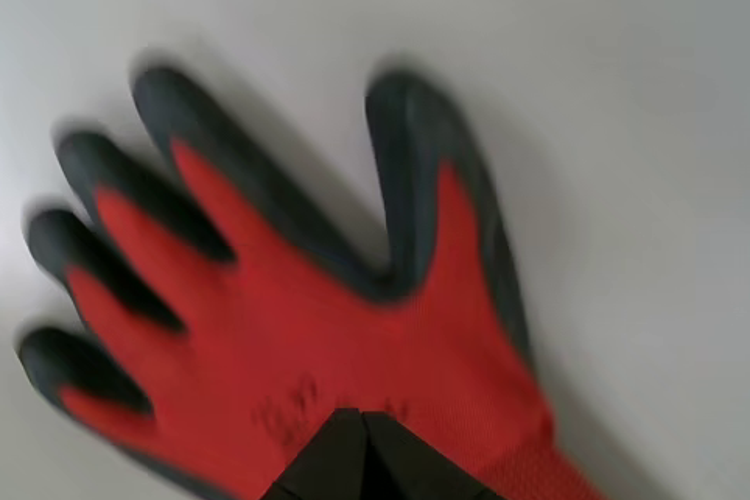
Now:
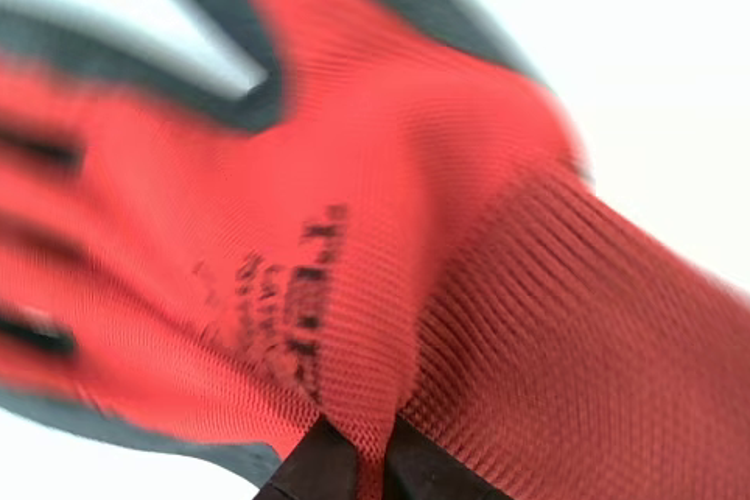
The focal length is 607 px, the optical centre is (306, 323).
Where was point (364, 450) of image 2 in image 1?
on the gripper
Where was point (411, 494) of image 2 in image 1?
on the gripper
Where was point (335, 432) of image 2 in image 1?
on the gripper
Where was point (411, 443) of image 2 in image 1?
on the gripper
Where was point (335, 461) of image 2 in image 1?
on the gripper
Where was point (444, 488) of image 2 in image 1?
on the gripper
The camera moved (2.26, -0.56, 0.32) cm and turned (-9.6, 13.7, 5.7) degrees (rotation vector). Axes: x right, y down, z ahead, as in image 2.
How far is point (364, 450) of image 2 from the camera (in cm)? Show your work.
Same point in image 1: it moves with the camera, so can't triangulate
Estimated depth ≈ 8.8 cm
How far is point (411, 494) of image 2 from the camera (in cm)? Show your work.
Same point in image 1: it moves with the camera, so can't triangulate
Estimated depth ≈ 7.2 cm
